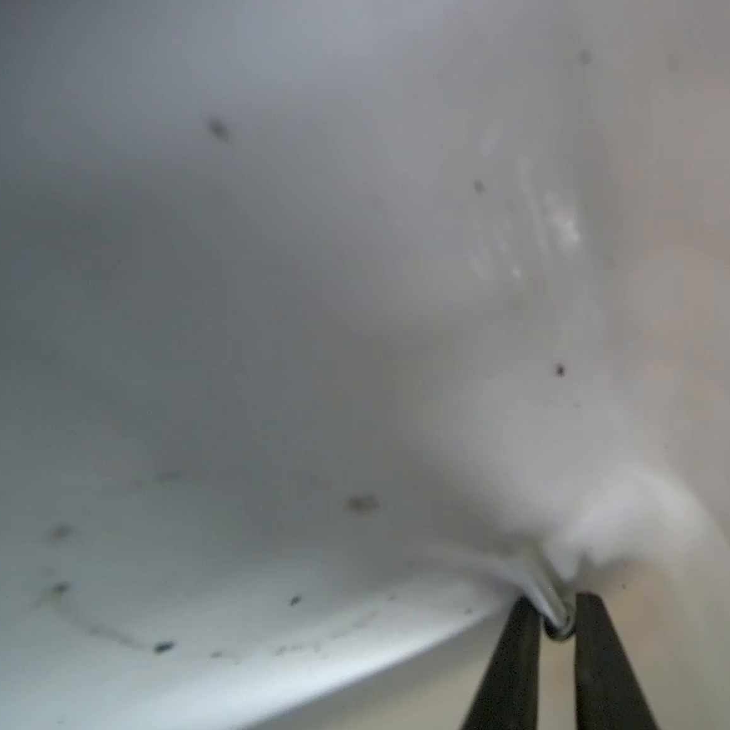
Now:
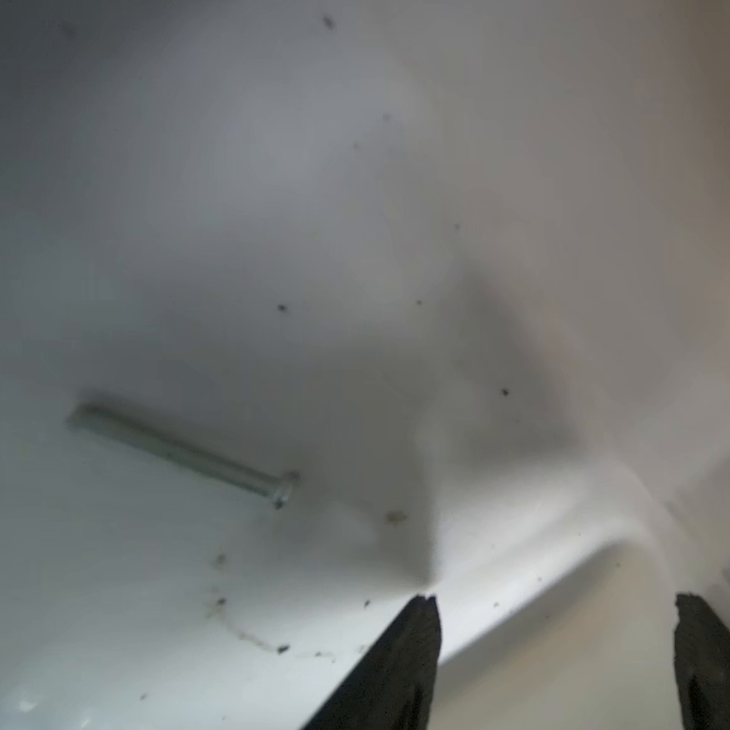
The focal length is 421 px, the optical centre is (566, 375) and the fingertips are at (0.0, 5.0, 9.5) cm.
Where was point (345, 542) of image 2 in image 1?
[289, 534]
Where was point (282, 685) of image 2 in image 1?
[160, 689]
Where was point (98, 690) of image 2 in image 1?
out of view
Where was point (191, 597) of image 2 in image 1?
[22, 578]
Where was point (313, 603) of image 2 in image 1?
[216, 600]
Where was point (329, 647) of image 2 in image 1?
[233, 647]
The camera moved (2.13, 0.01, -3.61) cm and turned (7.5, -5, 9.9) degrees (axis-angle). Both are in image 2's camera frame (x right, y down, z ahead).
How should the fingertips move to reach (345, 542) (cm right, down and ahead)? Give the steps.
In image 1: (289, 534)
Lens distortion: small
Corrected for the turn = (289, 534) rotated by (-7.5, 5, -9.9) degrees = (359, 635)
Parallax in y = 635 - 542 = 93 px
Pixels from centre = 635 - 375 = 260 px
Depth = (focal length * move down - pixels from centre * move ahead) / parallax = (421 * 0.01 - 260 * (-3.61)) / 93 = (4.21 - (-938.6)) / 93 = 942.81 / 93 = 10.1 cm
Right of the camera ~ -5.3 cm
Down from the camera ~ 3.7 cm
From the fingertips = (right, down, depth) - fingertips = (-5.3, 3.7, 10.1) - (0.0, 5.0, 9.5) = (-5.3, -1.3, 0.6) cm
Is that point where the fingertips would close? no
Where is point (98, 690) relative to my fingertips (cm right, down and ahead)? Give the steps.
In image 1: out of view, so can't triangulate
Depth ~ 9.0 cm
Right of the camera ~ -10.1 cm
Down from the camera ~ 6.4 cm
From the fingertips = (right, down, depth) - fingertips = (-10.1, 6.4, 9.0) - (0.0, 5.0, 9.5) = (-10.1, 1.4, -0.5) cm
Is that point where the fingertips would close? no
